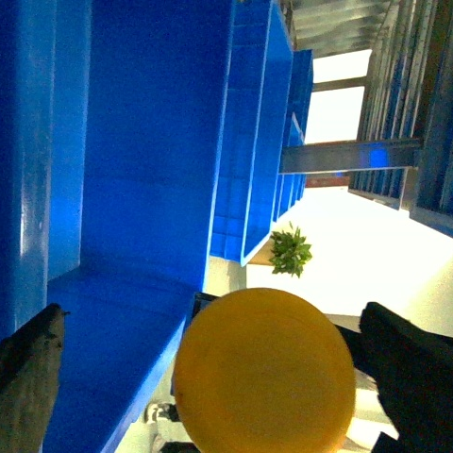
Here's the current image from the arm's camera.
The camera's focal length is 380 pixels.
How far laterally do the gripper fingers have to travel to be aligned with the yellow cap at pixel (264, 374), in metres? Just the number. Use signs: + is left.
-0.016
